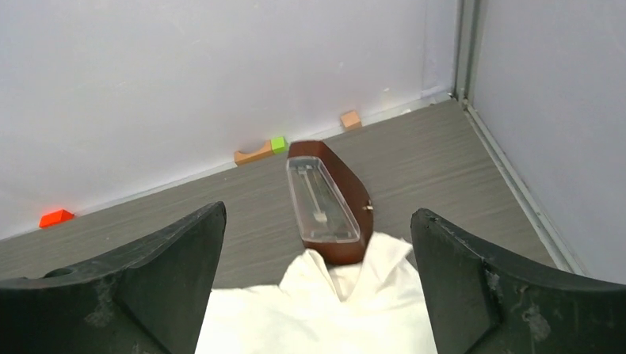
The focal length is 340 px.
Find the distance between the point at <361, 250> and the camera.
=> 452 mm
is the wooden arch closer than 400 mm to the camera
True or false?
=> False
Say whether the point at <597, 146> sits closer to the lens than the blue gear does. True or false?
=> No blue gear in view
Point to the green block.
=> <279, 144>
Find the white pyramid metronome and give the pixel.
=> No white pyramid metronome in view
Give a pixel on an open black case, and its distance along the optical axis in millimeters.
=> Open black case not found
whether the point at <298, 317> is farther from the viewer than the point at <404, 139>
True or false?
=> False
